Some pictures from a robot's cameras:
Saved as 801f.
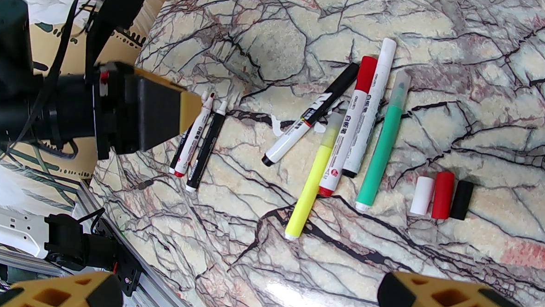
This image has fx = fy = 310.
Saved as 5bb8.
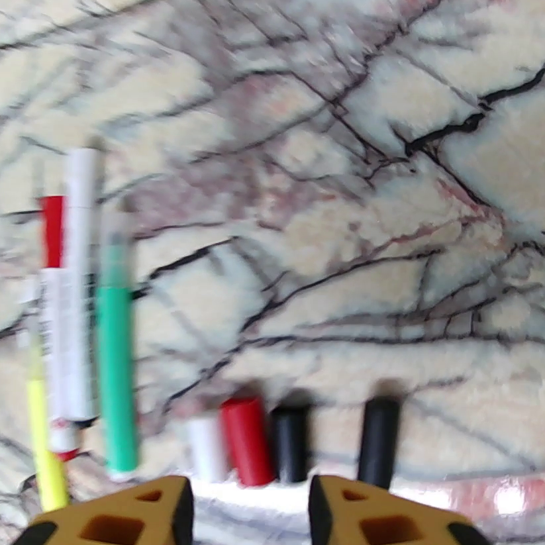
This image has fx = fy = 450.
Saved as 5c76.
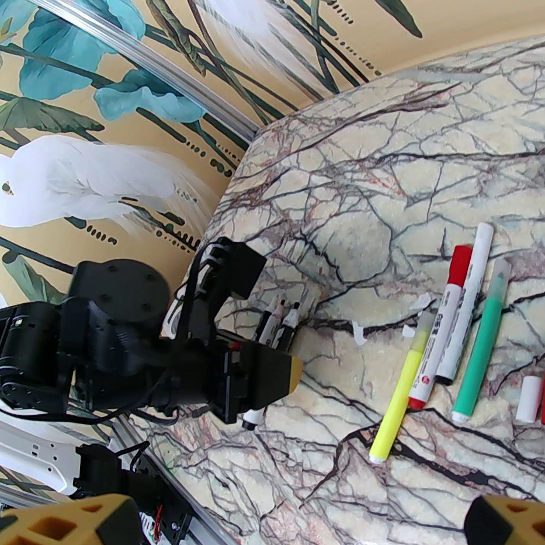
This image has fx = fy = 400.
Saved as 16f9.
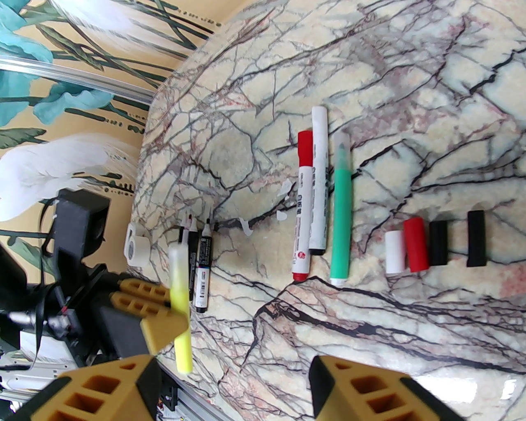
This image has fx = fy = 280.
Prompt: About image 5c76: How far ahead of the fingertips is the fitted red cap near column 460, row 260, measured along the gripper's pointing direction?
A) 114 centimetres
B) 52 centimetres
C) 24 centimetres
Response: C

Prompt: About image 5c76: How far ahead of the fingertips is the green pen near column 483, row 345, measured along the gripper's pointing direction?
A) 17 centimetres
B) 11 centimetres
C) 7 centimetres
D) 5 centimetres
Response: A

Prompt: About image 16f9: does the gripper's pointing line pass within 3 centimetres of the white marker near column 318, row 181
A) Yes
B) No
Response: B

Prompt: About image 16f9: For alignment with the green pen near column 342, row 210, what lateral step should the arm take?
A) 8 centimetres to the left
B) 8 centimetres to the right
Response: B

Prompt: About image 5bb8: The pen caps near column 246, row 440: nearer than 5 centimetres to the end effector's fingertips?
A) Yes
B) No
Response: B

